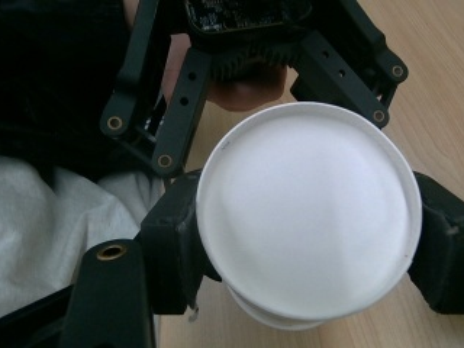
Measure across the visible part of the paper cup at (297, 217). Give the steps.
Actual size ≈ 5.4 cm
Opposite edges: (215, 267), (402, 155)
Size in the image = √((402 − 215)² + (267 − 155)²) = 218 px
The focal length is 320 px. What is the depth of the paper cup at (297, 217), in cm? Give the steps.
Depth = focal length × actual size / size in the image = 320 × 5.4 / 218 = 7.9 cm
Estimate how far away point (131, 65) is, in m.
0.112
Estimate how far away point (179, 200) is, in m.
0.080
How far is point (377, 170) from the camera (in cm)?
8.2
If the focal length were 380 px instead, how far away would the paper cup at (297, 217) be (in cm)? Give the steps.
Depth = focal length × actual size / size in the image = 380 × 5.4 / 218 = 9.4 cm
